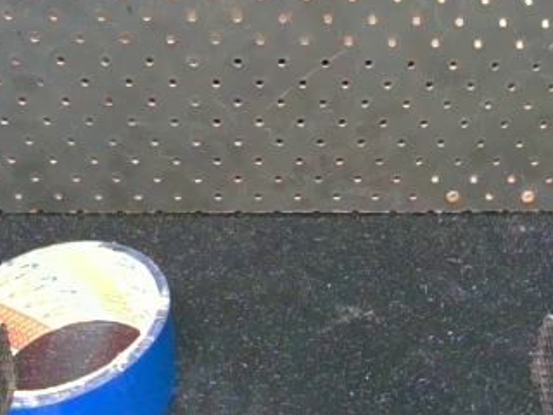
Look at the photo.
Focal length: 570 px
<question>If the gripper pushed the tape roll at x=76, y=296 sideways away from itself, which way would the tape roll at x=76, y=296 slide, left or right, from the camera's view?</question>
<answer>Left</answer>
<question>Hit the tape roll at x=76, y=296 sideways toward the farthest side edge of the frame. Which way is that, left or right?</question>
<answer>Right</answer>
